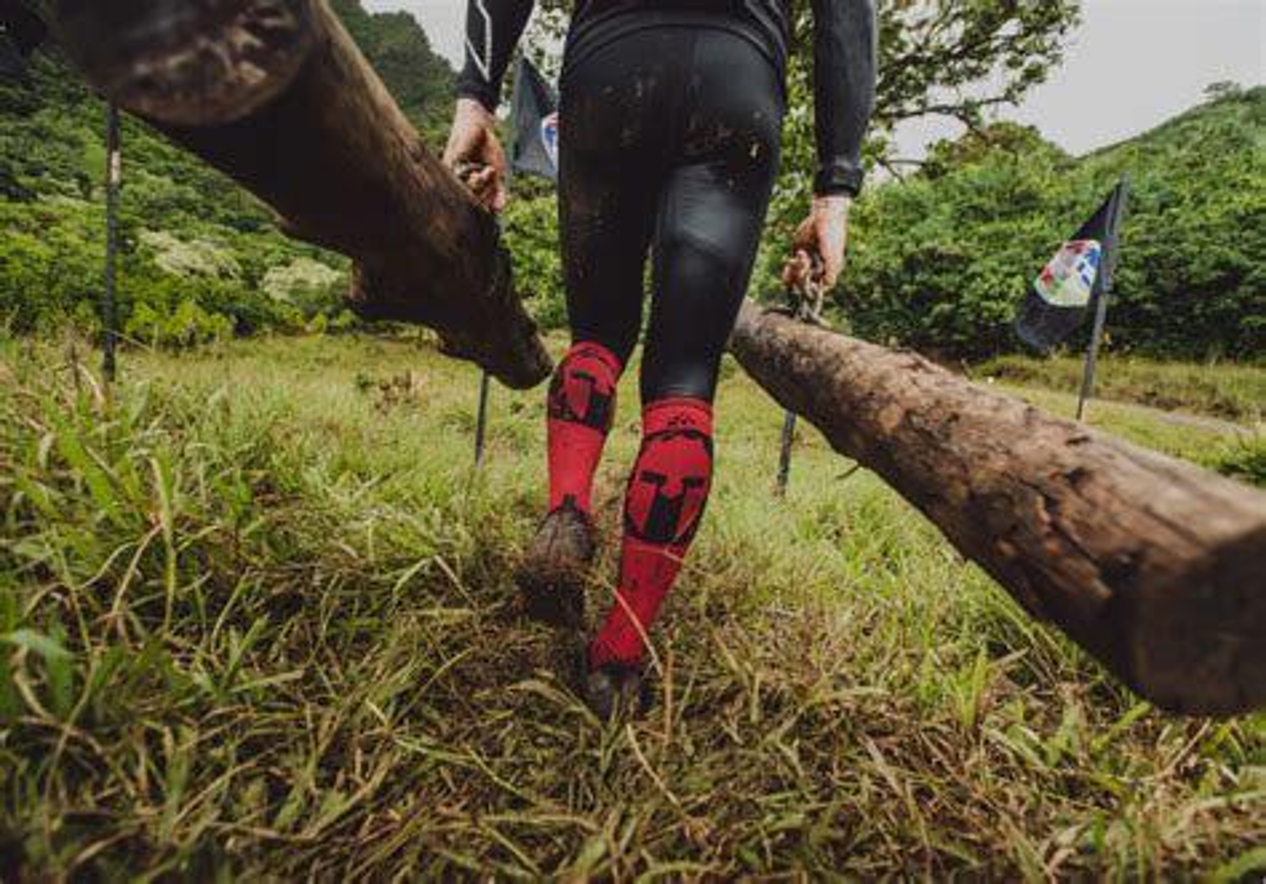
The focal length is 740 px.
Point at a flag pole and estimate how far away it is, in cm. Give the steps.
Pixel: (487, 380)
Edges: (476, 466), (519, 70)
Size in pixels = √((519 - 476)² + (466 - 70)²) = 398 px
Real size ≈ 148.9 cm
Distance = focal length × real size / size in pixels = 740 × 148.9 / 398 = 276.8 cm
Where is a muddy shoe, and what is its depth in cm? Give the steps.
Pixel: (559, 567)
Edges: (551, 623), (570, 503)
Size in pixels = √((570 - 551)² + (623 - 503)²) = 121 px
Real size ≈ 16.7 cm
Distance = focal length × real size / size in pixels = 740 × 16.7 / 121 = 102.1 cm
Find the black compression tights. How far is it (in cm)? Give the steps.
Pixel: (666, 196)
Edges: (650, 399), (679, 28)
Size in pixels = √((679 - 650)² + (399 - 28)²) = 372 px
Real size ≈ 55.9 cm
Distance = focal length × real size / size in pixels = 740 × 55.9 / 372 = 111.2 cm
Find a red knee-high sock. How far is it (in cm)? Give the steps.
Pixel: (658, 522)
Edges: (618, 663), (693, 399)
Size in pixels = √((693 - 618)² + (663 - 399)²) = 274 px
Real size ≈ 39.2 cm
Distance = focal length × real size / size in pixels = 740 × 39.2 / 274 = 105.9 cm
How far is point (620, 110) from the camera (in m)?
1.094
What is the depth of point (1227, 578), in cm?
57.5
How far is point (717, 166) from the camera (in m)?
1.105
